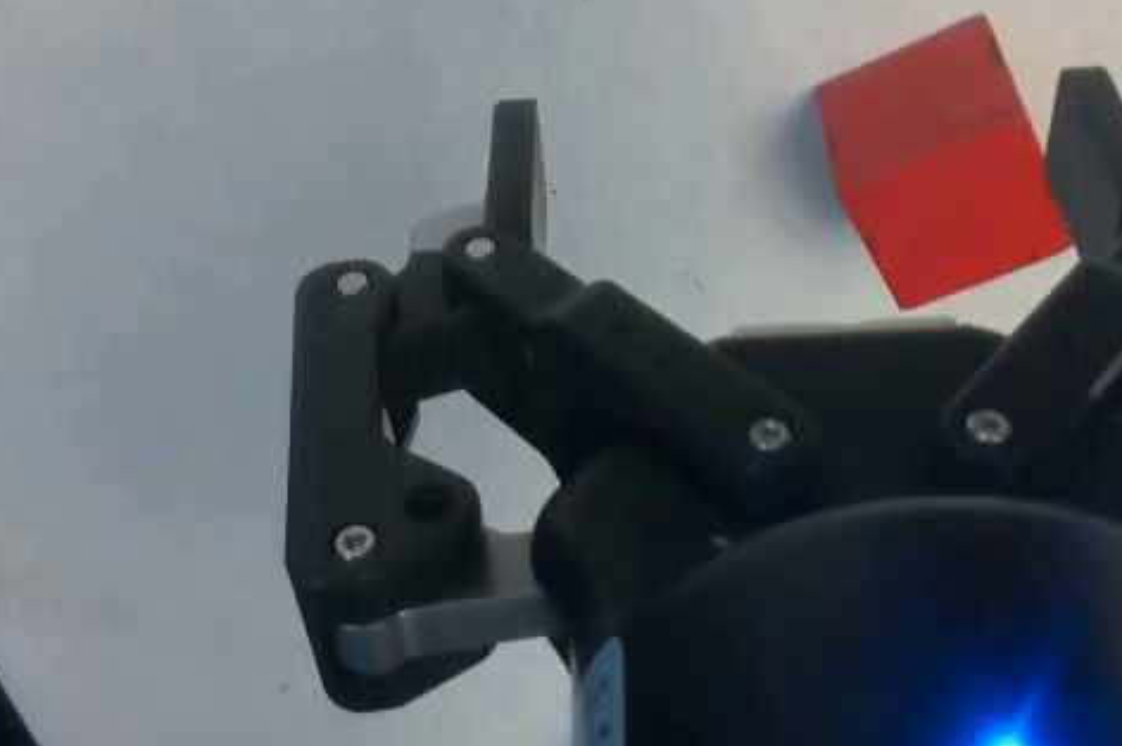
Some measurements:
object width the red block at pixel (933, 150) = 4.8 centimetres
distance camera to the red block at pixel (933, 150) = 36.2 centimetres
